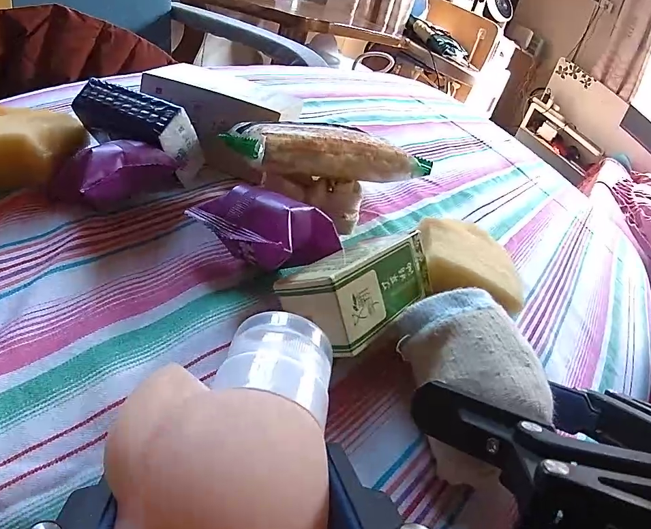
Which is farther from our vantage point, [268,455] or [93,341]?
[93,341]

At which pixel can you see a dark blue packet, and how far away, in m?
(136, 114), 0.191 m

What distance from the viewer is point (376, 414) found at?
0.15 meters

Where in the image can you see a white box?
(218,93)

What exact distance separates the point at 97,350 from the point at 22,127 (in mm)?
143

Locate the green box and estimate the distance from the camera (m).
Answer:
(365, 291), 0.157 m

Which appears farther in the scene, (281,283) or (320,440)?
(281,283)

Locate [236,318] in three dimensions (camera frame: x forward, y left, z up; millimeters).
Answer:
(166, 36, -22)

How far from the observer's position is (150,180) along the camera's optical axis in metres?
0.19

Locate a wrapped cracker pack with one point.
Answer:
(327, 155)

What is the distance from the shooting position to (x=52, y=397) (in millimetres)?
111

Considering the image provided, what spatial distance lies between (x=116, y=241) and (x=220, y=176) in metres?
0.09

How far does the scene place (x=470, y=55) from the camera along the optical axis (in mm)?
1904

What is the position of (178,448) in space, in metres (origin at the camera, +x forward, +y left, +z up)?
(0.079, 0.030, -0.039)

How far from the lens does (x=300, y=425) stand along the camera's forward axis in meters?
0.10

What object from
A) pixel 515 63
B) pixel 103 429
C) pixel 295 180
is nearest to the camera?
pixel 103 429

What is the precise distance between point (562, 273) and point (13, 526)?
39.4 centimetres

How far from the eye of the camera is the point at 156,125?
7.40 inches

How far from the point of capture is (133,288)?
0.16 metres

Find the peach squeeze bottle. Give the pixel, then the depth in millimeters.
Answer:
[218, 499], 74 millimeters

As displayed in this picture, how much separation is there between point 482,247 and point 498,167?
0.32 metres

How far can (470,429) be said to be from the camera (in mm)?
119
